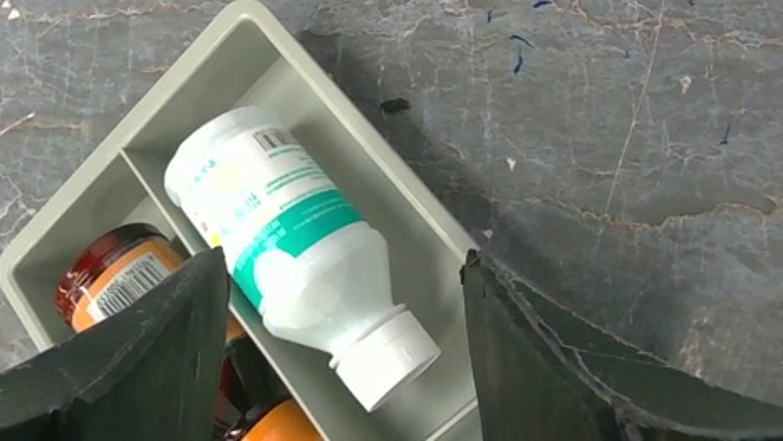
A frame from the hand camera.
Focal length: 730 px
> Whether the small bottle seen at (248, 186) is to the gripper's right.
no
> How far ahead, along the approach direction, is the small bottle seen at (248, 186) from the gripper fingers?
0.057 meters
